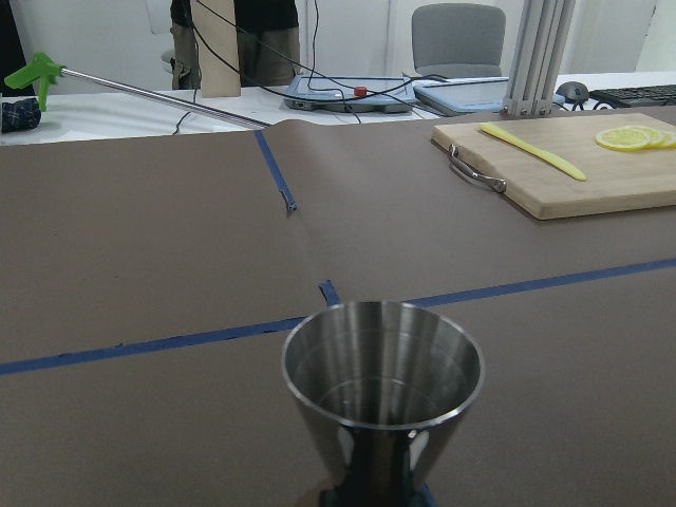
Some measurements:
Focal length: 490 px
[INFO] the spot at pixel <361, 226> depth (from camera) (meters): 0.431
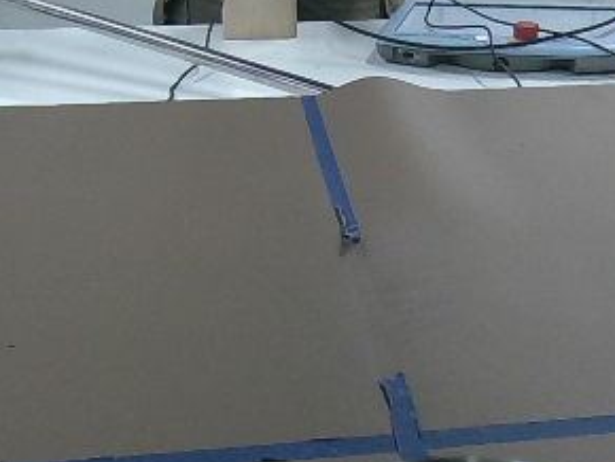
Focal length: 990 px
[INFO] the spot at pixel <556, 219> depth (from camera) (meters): 0.494
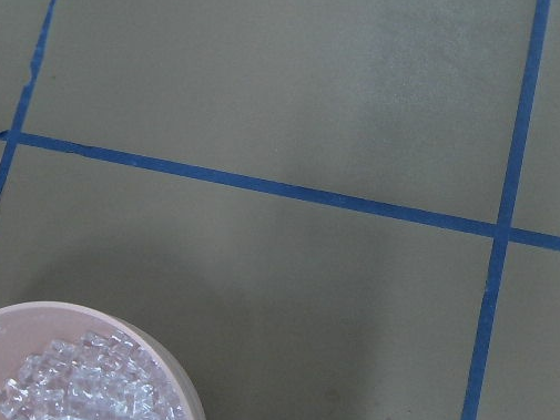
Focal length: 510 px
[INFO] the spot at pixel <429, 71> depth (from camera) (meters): 0.398
